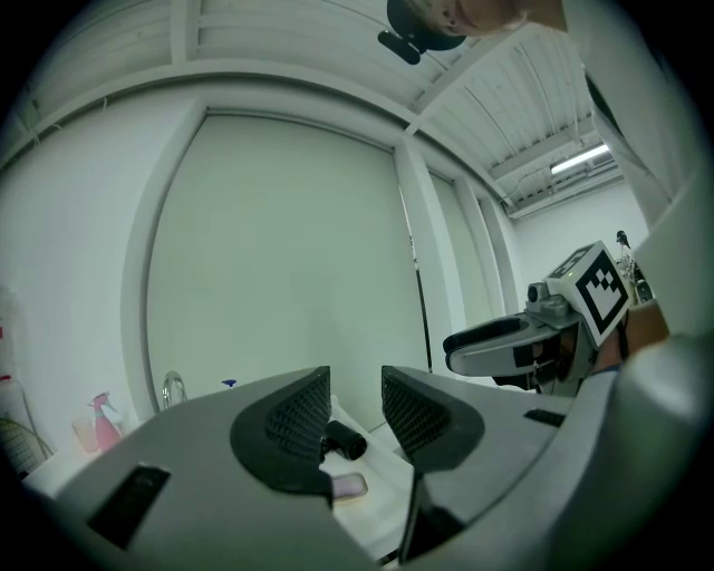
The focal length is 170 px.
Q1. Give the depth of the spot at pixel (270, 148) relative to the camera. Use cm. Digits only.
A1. 81.9

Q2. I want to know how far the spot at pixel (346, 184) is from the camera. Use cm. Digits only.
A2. 104.8

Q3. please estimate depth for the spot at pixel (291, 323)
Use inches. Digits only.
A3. 29.3

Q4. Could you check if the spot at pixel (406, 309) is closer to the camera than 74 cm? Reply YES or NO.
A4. NO.

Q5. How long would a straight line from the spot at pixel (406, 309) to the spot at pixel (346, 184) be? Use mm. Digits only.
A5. 946

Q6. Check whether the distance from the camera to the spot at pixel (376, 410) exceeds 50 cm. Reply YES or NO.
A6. YES.

